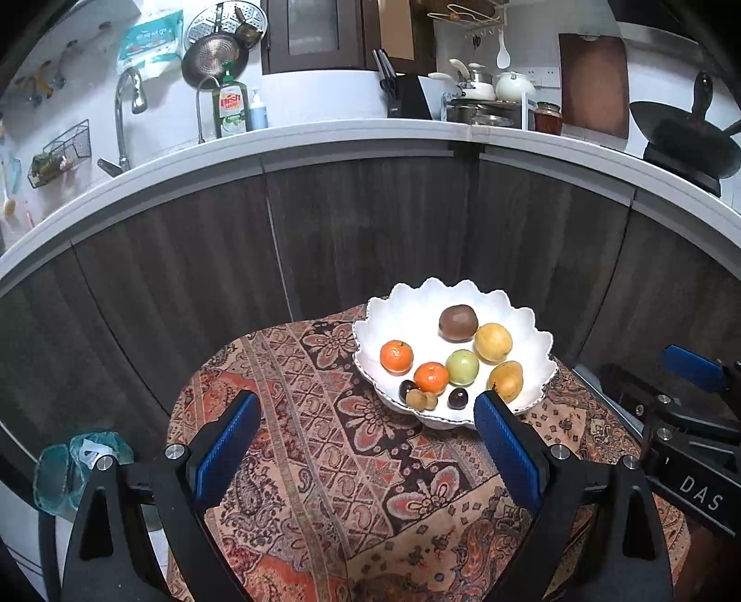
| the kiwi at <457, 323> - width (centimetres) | 6.2 |
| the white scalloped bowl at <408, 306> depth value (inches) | 18.2 |
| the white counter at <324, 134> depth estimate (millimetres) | 397 |
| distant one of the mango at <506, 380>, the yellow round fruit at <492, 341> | yellow round fruit |
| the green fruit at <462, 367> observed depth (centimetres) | 34.9 |
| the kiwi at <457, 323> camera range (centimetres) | 41.6 |
